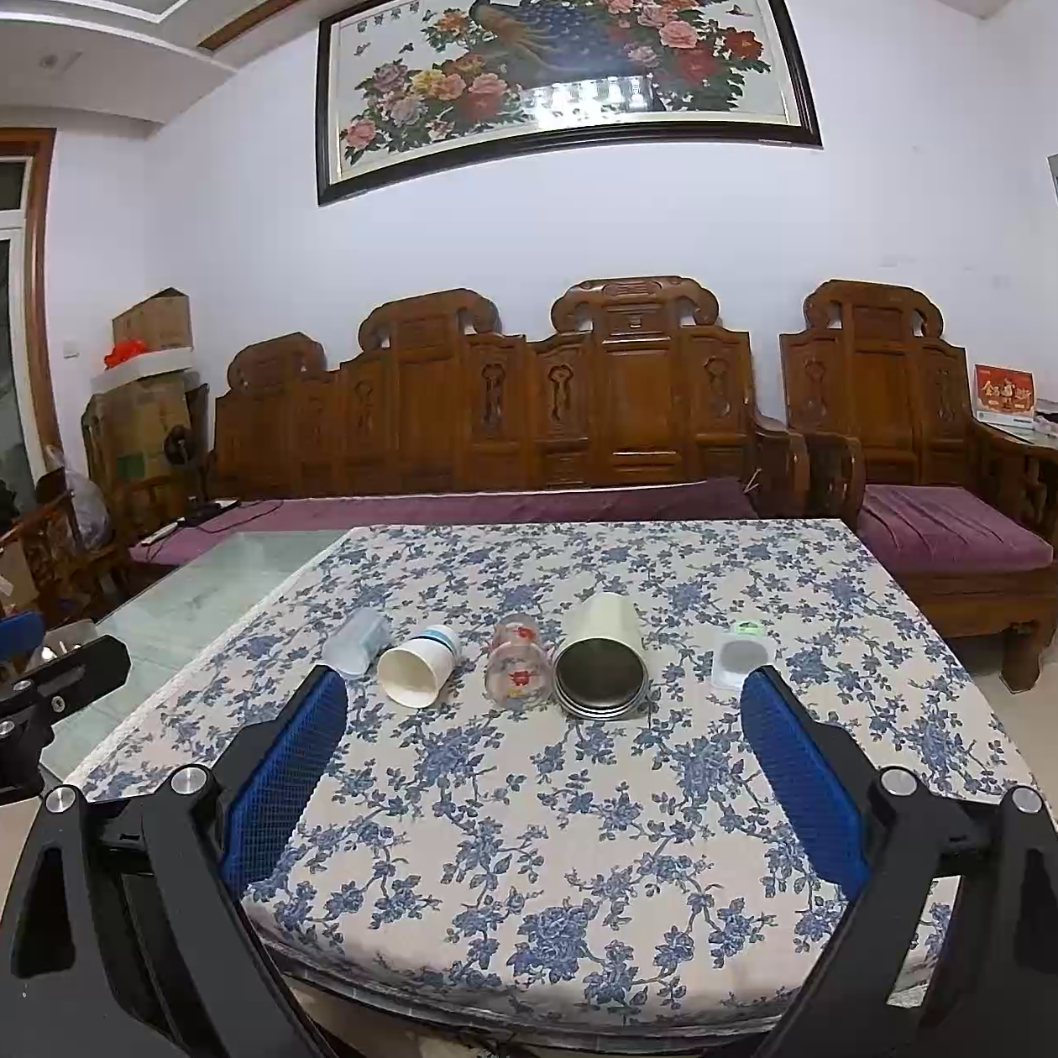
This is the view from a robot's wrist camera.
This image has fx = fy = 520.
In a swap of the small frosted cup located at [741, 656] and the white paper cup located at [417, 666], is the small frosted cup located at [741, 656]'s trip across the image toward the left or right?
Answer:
left
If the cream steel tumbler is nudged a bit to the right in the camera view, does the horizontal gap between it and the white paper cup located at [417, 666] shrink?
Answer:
no
